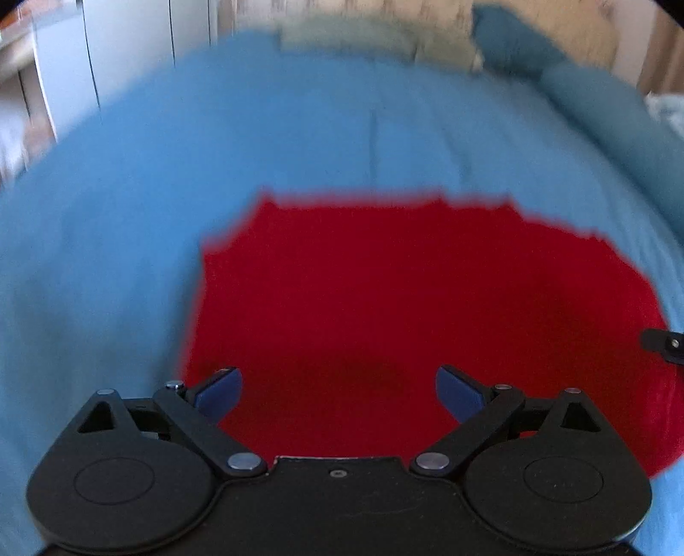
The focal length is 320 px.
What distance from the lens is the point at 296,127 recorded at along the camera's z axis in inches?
13.85

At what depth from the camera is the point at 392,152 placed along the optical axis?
0.33 m

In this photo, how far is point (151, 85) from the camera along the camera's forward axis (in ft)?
1.48

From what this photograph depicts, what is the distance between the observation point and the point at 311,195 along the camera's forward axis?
0.884 feet

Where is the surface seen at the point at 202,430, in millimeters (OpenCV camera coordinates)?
(-37, 34, 72)

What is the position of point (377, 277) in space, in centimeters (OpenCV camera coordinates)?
(2.3, -1.5, 21.7)

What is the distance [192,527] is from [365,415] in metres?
0.13

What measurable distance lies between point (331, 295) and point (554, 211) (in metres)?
0.30

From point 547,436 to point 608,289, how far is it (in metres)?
0.28

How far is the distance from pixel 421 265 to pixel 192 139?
31.3 cm

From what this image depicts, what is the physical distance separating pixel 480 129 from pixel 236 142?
367 mm

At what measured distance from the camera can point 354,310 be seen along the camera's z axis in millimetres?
200

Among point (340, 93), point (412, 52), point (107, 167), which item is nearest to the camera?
point (107, 167)

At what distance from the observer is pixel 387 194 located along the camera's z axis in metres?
0.28

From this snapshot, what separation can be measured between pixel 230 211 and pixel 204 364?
0.447ft

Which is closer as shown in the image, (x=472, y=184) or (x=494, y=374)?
(x=494, y=374)

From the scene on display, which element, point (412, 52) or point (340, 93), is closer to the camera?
point (340, 93)

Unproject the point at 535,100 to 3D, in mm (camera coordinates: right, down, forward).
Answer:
(539, -558, 641)

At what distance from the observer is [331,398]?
0.549 feet

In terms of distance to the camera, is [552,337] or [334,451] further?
[552,337]

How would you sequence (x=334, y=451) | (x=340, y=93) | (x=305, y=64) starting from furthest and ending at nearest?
1. (x=305, y=64)
2. (x=340, y=93)
3. (x=334, y=451)

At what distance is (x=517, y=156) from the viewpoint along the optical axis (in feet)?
1.25

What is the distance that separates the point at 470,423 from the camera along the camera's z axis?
0.08 metres
